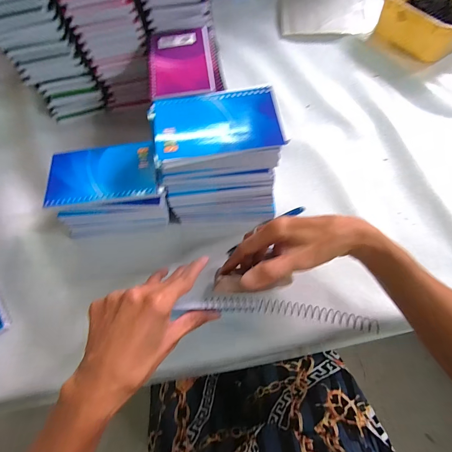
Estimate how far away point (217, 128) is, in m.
0.300
